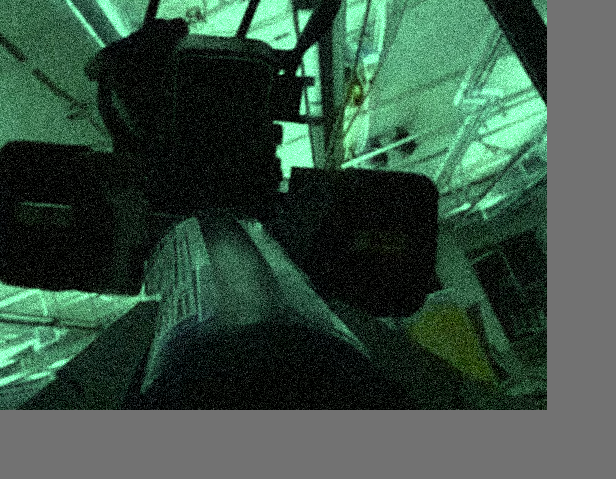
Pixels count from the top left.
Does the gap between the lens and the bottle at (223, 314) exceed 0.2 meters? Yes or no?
no
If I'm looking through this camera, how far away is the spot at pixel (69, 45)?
3.11 meters
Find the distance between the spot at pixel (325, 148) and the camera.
3.83 meters
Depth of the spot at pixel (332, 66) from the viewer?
3.00 meters
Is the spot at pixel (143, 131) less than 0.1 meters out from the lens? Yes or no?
no
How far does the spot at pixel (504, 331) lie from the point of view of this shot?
5.22 meters
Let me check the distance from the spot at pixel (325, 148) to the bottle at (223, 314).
3.79 meters
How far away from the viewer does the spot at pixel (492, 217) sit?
5.51 meters
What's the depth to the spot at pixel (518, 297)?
5.29 meters
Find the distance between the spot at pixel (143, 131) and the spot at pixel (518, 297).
5.46 meters
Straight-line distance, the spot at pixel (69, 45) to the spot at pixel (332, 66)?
1.41 meters
